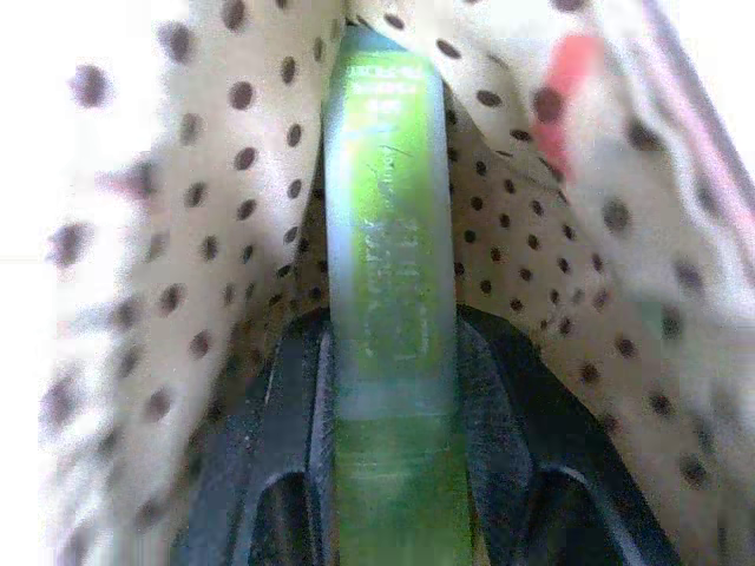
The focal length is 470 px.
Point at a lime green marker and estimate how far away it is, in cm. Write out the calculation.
Pixel: (383, 283)
Endpoints: (330, 301), (454, 293)
Span in the image = √((454 - 330)² + (301 - 293)²) = 124 px
True span ≈ 2.2 cm
Distance = focal length · true span / span in the image = 470 · 2.2 / 124 = 8.3 cm
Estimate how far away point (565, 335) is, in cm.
9.4
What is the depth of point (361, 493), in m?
0.082
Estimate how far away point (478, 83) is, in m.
0.083
